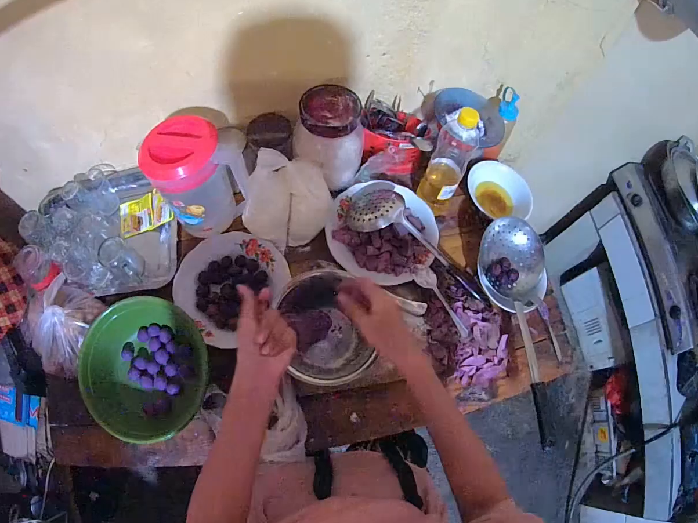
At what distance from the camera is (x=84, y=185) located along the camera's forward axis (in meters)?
0.584

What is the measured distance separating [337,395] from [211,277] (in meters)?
0.300

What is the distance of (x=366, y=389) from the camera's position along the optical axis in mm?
568

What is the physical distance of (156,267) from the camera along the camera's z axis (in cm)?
62.1

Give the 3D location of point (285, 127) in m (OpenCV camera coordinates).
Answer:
(-0.113, -0.248, 0.619)

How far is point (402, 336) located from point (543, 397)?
4.406 feet

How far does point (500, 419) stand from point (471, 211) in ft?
3.202

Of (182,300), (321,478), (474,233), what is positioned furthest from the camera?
(474,233)

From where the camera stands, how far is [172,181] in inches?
18.89

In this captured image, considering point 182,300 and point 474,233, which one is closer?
point 182,300

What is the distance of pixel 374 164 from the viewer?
68.2cm

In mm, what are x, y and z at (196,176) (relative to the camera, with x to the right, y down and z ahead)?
(-225, -128, 488)

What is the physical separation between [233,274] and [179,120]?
28.5 centimetres

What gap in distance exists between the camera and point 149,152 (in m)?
0.456

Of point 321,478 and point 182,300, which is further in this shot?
point 182,300

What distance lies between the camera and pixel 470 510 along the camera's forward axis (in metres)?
0.339

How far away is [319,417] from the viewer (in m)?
0.542

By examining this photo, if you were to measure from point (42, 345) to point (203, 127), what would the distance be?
47.7cm

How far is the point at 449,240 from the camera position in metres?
0.708

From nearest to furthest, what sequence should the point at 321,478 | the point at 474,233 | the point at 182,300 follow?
1. the point at 321,478
2. the point at 182,300
3. the point at 474,233

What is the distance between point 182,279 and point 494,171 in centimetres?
67.1

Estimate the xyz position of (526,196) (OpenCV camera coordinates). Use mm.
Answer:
(383, -139, 692)
